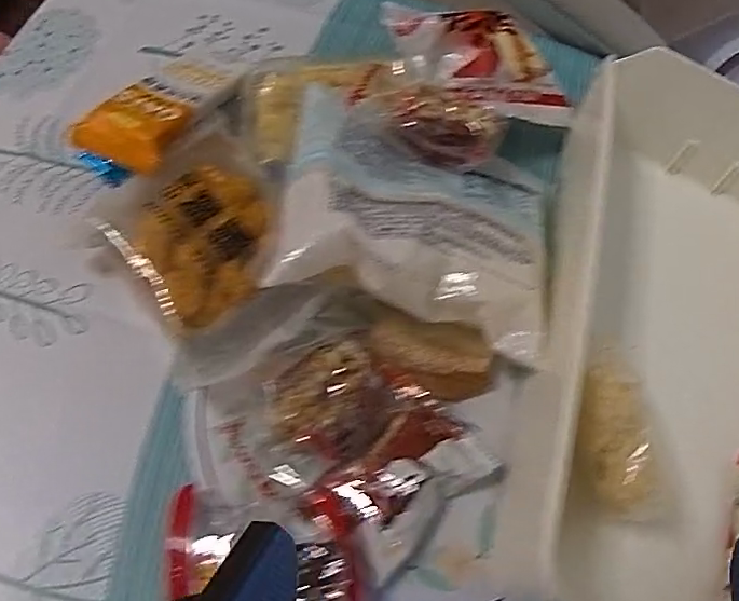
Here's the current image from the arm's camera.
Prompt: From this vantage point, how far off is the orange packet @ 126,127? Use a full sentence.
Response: The orange packet @ 126,127 is at a depth of 303 mm.

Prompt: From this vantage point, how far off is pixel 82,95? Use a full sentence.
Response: Pixel 82,95 is at a depth of 372 mm.

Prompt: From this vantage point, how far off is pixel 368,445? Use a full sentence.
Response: Pixel 368,445 is at a depth of 285 mm.

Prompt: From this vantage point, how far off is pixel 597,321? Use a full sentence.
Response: Pixel 597,321 is at a depth of 349 mm.

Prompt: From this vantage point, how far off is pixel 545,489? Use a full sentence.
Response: Pixel 545,489 is at a depth of 223 mm.

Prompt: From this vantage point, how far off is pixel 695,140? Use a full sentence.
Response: Pixel 695,140 is at a depth of 385 mm.

